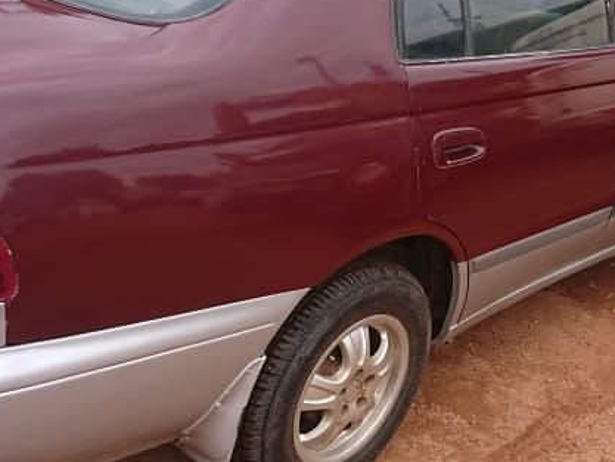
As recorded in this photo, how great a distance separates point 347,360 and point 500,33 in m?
0.96

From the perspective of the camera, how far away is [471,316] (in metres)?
2.66

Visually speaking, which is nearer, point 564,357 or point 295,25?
point 295,25

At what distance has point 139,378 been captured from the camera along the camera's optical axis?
1.74 metres

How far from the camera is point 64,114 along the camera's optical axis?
61.0 inches

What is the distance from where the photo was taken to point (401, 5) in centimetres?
208

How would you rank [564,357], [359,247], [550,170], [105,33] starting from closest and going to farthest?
[105,33], [359,247], [550,170], [564,357]

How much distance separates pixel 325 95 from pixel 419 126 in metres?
0.30

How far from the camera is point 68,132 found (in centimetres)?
155

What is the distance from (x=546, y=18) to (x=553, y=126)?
315mm

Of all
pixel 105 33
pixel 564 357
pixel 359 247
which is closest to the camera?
pixel 105 33

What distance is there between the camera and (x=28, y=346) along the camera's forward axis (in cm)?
159

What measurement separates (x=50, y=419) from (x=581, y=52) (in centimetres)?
181

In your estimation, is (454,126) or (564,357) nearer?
(454,126)

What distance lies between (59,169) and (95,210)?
0.09 metres

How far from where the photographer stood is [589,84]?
8.47ft

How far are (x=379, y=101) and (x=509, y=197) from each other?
635mm

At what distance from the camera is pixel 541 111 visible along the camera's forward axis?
2421mm

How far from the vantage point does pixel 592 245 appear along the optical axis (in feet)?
10.0

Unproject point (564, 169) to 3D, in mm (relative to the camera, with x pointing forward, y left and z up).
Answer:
(2587, -764, 185)

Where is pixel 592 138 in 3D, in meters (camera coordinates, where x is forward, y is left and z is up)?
(2.63, -0.86, 0.28)

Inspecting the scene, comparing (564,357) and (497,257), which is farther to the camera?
(564,357)

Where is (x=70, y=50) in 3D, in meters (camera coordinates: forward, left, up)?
(1.64, 0.43, 0.32)
